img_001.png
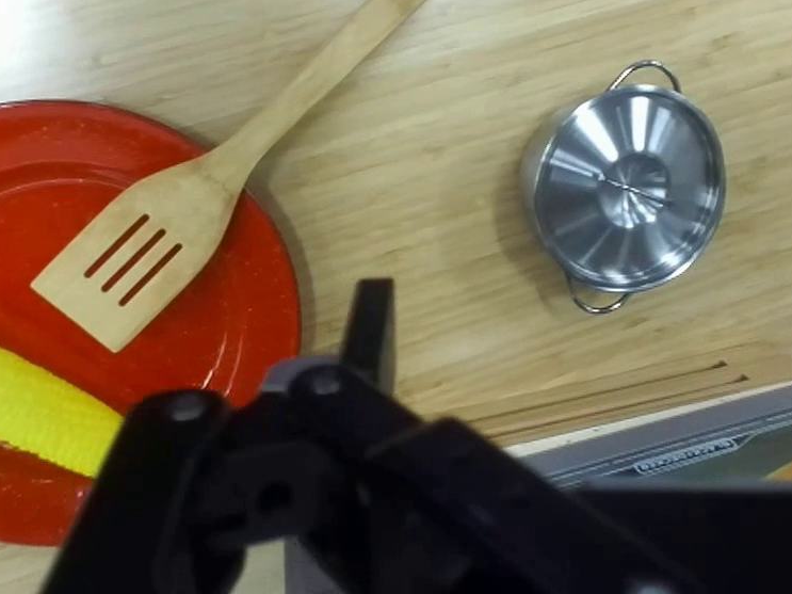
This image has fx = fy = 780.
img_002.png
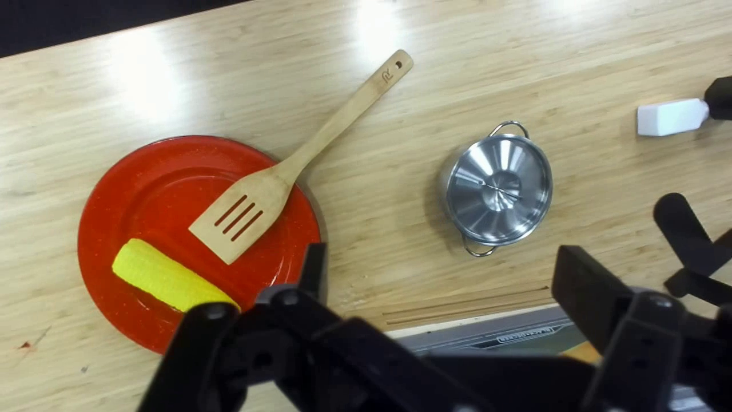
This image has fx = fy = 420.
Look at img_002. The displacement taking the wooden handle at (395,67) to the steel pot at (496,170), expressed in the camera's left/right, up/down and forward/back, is 0.106 m right, 0.112 m down and 0.010 m back.
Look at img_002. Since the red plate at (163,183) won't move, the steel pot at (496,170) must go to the left in the image to meet it.
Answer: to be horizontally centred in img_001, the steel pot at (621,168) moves left.
